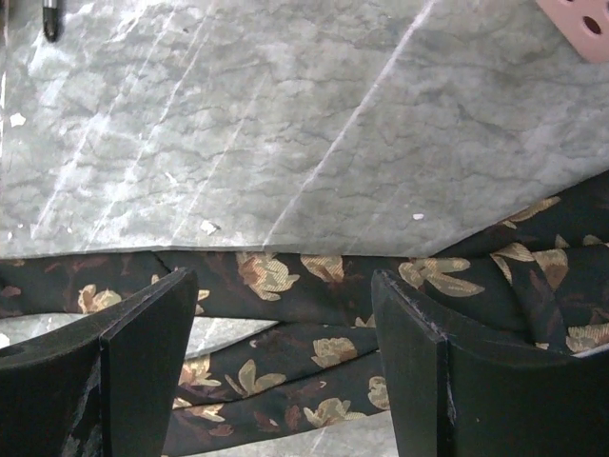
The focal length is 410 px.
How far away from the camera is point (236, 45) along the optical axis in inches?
7.15

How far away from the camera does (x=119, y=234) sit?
20.7 cm

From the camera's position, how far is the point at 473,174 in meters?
0.177

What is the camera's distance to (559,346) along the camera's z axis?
6.87 inches

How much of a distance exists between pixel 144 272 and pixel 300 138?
10.1 cm

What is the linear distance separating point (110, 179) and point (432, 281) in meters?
0.159

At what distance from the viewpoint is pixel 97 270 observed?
8.13 inches

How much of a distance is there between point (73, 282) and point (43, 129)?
3.08 inches

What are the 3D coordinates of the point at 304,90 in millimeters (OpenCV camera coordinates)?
(0, -60, 181)

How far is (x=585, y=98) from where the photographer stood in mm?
166

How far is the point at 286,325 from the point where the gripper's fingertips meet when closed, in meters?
0.056

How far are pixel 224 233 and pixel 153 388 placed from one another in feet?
0.325

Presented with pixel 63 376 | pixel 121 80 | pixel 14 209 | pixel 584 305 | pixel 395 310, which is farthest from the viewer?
pixel 14 209

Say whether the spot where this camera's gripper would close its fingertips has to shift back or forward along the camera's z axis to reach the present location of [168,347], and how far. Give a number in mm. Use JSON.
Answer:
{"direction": "back", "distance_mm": 29}

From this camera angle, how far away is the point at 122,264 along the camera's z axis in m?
0.206

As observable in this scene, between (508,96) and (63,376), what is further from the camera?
(508,96)

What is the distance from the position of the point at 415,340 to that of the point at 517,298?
0.094m

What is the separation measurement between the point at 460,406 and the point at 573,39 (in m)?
0.155

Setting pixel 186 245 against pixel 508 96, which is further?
pixel 186 245

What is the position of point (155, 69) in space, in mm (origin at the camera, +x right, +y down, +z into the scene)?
(-69, -74, 189)

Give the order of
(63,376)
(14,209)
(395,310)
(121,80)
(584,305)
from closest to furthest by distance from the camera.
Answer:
(63,376) < (395,310) < (584,305) < (121,80) < (14,209)

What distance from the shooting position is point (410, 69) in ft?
0.568

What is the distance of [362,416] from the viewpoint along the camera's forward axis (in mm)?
202

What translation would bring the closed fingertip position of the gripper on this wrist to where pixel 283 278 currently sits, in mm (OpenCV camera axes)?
(-2, 5, 39)

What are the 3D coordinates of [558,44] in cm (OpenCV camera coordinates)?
(10.1, -7.3, 16.4)

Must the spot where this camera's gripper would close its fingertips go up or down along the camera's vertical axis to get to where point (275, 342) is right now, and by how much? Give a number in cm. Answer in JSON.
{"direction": "down", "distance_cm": 3.7}
